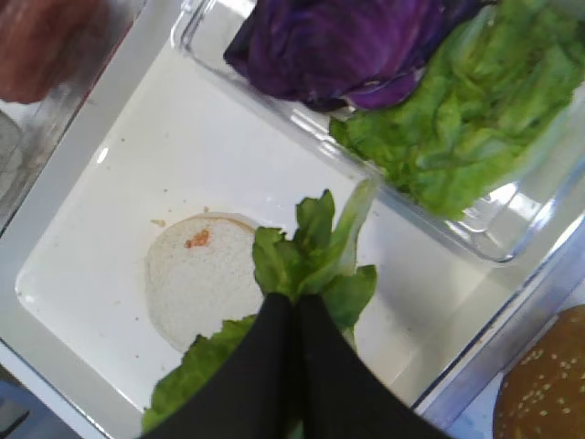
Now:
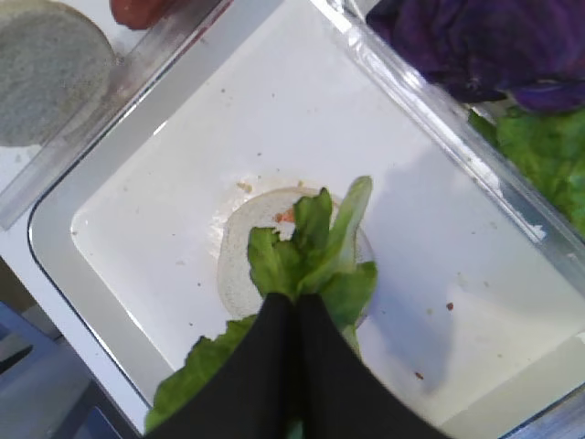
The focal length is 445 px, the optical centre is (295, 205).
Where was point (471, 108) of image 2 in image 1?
[331, 115]
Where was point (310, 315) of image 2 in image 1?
on the gripper
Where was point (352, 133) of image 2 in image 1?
[240, 156]
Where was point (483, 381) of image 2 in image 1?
[398, 355]
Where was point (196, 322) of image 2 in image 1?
[140, 353]
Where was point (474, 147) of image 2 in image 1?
[343, 148]
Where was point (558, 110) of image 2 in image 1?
[388, 105]
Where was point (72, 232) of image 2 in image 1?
[18, 294]
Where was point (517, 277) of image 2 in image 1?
[406, 255]
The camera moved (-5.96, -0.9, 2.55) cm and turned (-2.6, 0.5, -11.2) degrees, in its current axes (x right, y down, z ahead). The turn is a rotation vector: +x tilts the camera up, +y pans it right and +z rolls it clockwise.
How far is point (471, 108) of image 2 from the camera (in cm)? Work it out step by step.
In image 1: (331, 115)
Lens distortion: small
Without the rotation = (331, 115) rotated by (2.6, -0.5, 11.2) degrees = (346, 102)
Shift in x = 346 − 471 = -125 px
Pixels from centre = 346 − 295 = 51 px
Depth = (focal length × move right − pixels from centre × move ahead) ÷ shift = (445 × (-5.96) − 51 × 2.55) ÷ (-125) = (-2652.2 − 130.05) ÷ (-125) = -2782.25 ÷ (-125) = 22.3 cm
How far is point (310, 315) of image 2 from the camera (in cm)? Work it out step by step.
In image 1: it moves with the camera, so can't triangulate
Depth by eye ≈ 10.1 cm
